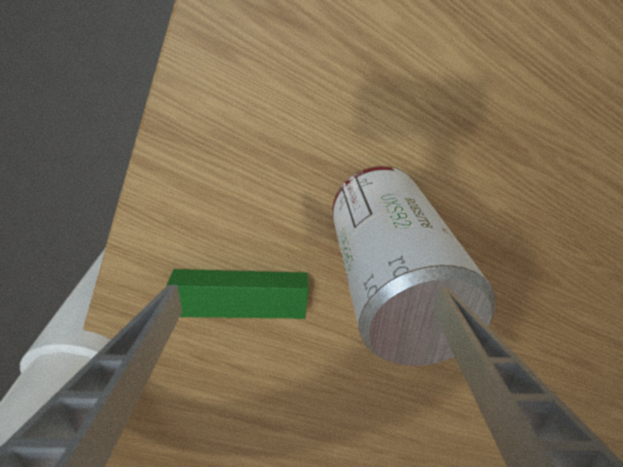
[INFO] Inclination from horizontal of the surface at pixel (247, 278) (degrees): 90
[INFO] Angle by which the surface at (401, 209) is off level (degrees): 90
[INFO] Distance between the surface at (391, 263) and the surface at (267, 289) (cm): 14.0
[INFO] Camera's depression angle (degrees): 57
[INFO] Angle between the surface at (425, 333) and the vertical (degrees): 90
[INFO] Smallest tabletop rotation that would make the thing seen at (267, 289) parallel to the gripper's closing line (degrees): 4
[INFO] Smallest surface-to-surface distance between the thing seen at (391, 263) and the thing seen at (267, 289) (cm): 4.8
